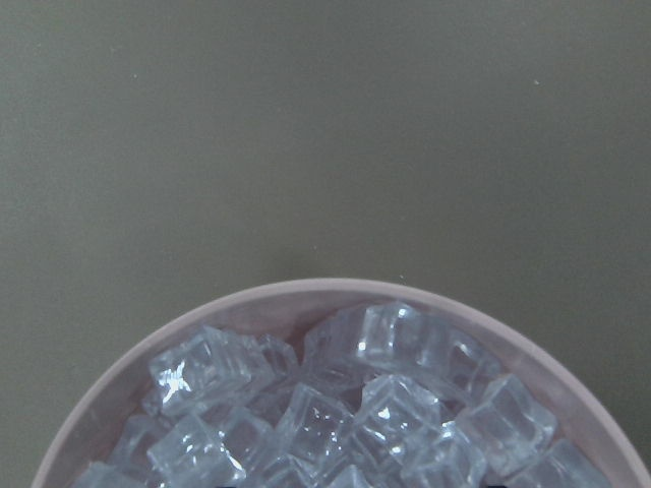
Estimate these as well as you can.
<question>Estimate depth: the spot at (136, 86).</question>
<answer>The camera is 25 cm from the spot at (136, 86).</answer>
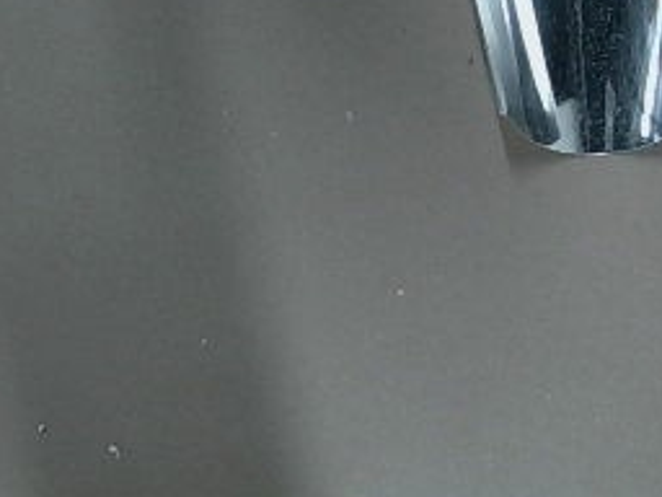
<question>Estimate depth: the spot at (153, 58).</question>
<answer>The camera is 42 cm from the spot at (153, 58).</answer>
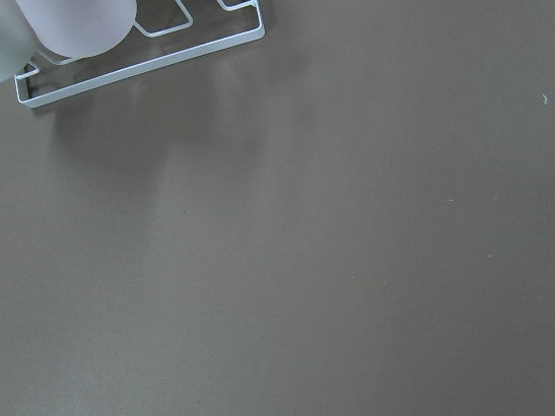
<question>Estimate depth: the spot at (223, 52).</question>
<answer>The camera is 41 cm from the spot at (223, 52).</answer>
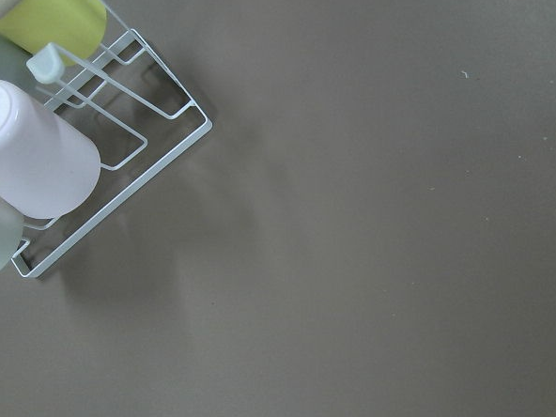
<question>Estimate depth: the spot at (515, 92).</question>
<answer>The camera is 37 cm from the spot at (515, 92).</answer>
